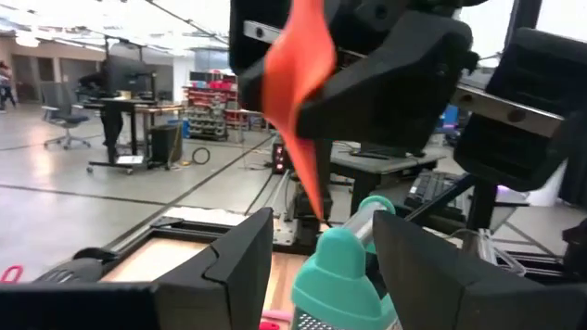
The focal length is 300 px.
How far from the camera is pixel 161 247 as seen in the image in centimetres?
65.7

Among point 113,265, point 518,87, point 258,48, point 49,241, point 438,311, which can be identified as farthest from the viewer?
point 49,241

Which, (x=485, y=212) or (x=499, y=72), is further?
(x=485, y=212)

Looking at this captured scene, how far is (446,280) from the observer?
0.06 m

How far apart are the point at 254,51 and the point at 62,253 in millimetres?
2517

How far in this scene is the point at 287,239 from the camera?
2.286ft

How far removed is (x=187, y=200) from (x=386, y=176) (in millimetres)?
2552

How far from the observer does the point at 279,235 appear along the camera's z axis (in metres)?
0.71

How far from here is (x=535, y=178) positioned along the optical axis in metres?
0.14

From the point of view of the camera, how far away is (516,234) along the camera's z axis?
107.58 inches

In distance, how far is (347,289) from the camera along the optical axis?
0.23 metres

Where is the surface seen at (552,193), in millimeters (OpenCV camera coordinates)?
(2950, 323, 3353)

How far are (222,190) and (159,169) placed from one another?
1.24 metres

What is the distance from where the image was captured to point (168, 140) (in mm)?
4126

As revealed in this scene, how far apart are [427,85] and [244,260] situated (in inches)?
4.42

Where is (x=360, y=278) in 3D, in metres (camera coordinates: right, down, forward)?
(0.052, 0.089, 0.233)

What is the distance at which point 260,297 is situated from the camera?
0.09 meters

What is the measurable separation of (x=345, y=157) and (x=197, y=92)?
452.4 cm

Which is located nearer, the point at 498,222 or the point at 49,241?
the point at 498,222

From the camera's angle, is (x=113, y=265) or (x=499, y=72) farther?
(x=113, y=265)

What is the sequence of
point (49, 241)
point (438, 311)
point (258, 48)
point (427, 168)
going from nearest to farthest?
1. point (438, 311)
2. point (258, 48)
3. point (427, 168)
4. point (49, 241)

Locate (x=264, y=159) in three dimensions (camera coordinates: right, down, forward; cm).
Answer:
(-45.2, -7.9, 474.0)

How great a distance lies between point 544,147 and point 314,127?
10.8 centimetres
